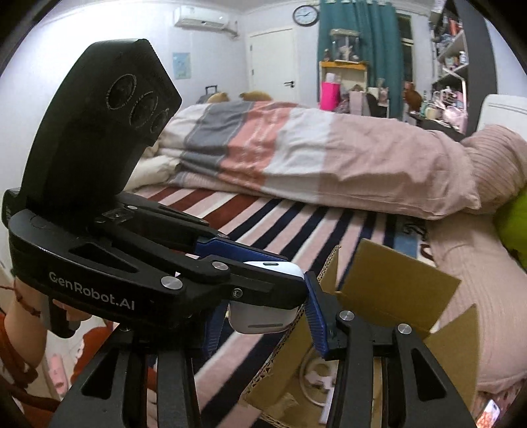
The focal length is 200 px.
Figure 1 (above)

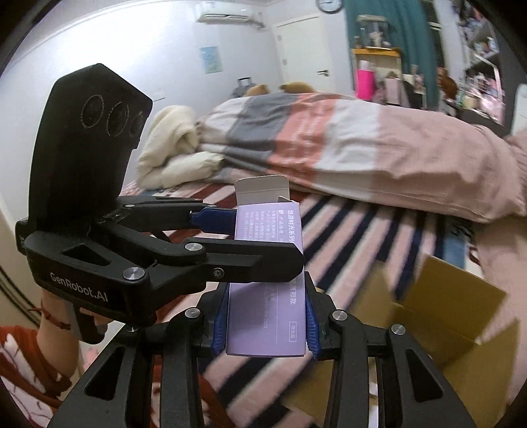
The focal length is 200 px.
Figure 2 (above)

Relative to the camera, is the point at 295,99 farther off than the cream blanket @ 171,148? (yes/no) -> no
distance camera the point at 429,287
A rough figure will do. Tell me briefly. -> Somewhere near 15 cm.
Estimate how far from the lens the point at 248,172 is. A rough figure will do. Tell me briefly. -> Depth: 66 cm.
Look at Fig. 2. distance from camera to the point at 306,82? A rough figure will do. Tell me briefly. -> I'd say 259 cm.
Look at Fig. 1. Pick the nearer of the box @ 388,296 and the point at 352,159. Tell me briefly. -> Should be the box @ 388,296.
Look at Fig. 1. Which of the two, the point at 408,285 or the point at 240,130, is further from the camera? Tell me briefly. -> Farther: the point at 240,130
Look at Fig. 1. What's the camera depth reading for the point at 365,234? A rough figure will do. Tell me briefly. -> It's roughly 46 cm from the lens.
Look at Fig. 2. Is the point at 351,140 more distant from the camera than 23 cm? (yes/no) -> yes
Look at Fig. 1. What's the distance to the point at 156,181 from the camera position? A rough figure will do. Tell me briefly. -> 69 cm from the camera.
